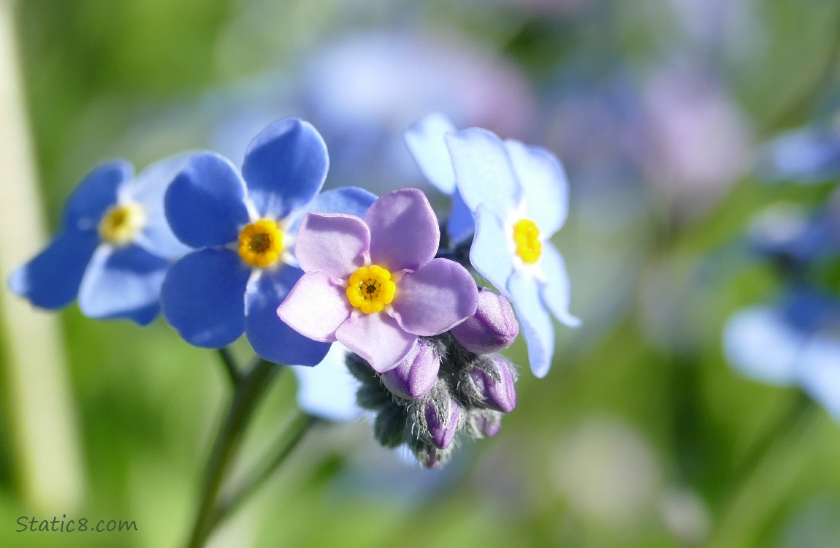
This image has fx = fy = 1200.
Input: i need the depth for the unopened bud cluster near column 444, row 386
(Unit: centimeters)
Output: 5.0
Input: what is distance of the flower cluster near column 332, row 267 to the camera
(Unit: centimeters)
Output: 4.7
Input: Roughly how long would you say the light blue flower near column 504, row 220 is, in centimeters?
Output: 1.2
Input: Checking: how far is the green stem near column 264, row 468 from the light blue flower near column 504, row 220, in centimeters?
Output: 1.6
